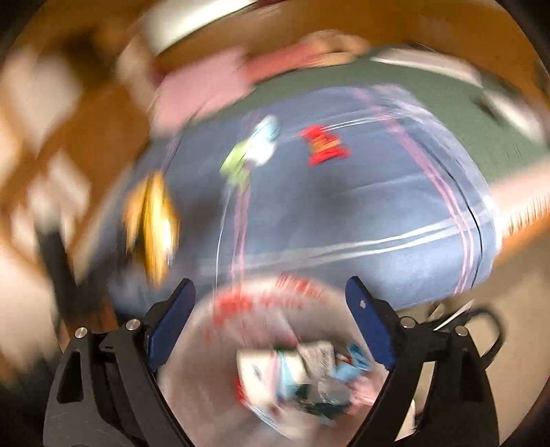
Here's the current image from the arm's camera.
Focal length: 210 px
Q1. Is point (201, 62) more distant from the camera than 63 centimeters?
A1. yes

